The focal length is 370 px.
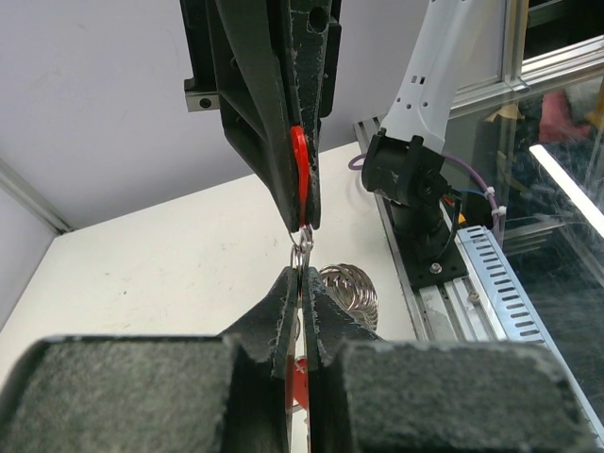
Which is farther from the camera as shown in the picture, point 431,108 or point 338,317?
point 431,108

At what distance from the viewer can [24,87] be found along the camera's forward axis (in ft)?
2.118

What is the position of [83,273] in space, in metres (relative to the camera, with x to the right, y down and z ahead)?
(-0.416, 0.082, 0.697)

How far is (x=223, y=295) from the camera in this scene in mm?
545

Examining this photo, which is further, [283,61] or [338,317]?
[283,61]

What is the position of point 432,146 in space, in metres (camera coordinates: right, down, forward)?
(0.142, -0.091, 0.403)

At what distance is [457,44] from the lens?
1.225 feet

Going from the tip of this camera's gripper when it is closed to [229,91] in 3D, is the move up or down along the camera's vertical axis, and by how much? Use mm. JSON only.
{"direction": "up", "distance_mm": 83}

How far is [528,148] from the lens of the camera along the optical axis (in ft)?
1.795

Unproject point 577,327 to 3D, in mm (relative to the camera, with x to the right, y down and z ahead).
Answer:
(274, 97, 365)

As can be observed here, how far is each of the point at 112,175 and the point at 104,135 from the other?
0.098m

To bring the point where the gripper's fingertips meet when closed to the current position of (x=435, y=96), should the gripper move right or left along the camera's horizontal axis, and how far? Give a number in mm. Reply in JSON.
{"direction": "right", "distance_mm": 141}

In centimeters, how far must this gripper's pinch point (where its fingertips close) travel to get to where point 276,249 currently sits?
42.6

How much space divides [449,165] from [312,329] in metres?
0.551

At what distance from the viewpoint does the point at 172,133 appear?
28.30 inches

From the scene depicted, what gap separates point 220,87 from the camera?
174 mm

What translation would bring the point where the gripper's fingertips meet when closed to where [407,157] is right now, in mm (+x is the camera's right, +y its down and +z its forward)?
(113, -97, 248)

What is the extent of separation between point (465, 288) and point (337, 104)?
432mm

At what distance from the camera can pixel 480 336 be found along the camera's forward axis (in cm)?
39.0

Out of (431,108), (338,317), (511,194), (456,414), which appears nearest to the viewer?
(456,414)

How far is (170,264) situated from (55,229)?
1.400 ft

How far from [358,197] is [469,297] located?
0.237 meters

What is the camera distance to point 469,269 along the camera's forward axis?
44.5cm

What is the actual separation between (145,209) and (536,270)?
70.0cm

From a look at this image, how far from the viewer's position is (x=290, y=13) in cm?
13.8

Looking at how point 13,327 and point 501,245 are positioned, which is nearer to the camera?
point 501,245

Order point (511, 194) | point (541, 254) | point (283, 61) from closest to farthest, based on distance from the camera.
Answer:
1. point (283, 61)
2. point (541, 254)
3. point (511, 194)
